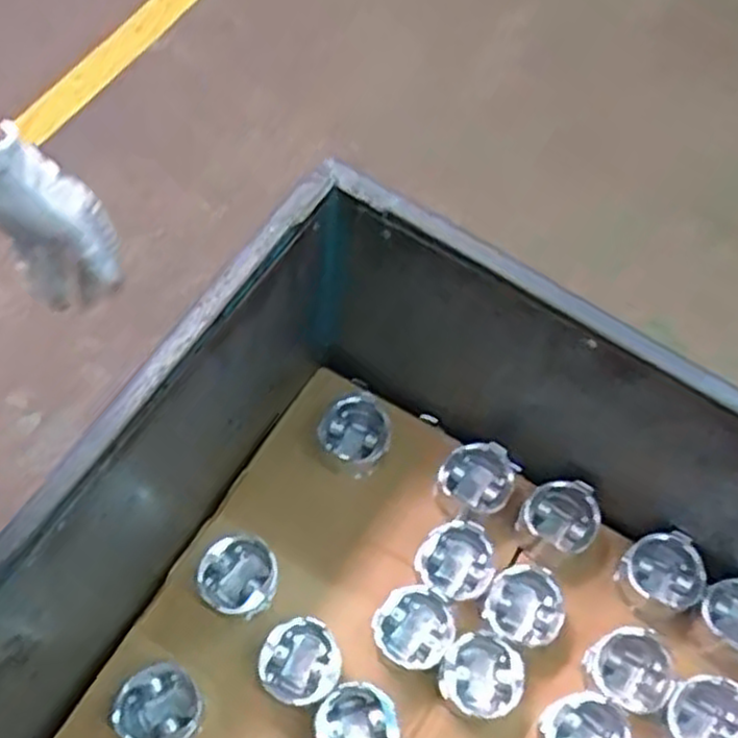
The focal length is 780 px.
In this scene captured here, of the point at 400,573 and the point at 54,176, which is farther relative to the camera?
the point at 400,573

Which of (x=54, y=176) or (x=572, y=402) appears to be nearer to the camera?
(x=54, y=176)

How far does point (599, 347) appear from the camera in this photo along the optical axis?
606 mm

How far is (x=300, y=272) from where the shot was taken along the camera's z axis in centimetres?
66.5

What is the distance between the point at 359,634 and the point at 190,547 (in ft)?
0.625

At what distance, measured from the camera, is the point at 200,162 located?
1530mm

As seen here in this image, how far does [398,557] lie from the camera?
0.775 meters

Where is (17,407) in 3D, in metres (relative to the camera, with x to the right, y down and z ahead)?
(-0.581, 0.063, 1.285)

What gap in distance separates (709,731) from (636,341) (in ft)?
1.256

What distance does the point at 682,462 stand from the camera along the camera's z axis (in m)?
0.660

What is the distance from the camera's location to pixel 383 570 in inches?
30.31

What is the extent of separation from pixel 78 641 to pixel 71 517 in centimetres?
17.7

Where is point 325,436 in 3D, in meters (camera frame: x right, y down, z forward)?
(-0.044, 0.069, 0.796)

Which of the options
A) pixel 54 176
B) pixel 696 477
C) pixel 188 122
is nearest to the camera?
pixel 54 176

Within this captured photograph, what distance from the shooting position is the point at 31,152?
569 mm

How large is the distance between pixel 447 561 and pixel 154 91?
4.008ft

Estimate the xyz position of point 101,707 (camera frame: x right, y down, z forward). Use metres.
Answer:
(-0.248, 0.313, 0.700)

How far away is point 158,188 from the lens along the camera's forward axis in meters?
1.464

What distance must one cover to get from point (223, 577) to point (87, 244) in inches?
13.06

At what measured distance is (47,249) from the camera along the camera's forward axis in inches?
25.49

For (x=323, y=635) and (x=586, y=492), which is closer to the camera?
(x=323, y=635)

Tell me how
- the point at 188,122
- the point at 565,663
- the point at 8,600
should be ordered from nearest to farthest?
the point at 8,600, the point at 565,663, the point at 188,122

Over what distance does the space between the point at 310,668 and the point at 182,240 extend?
0.897m
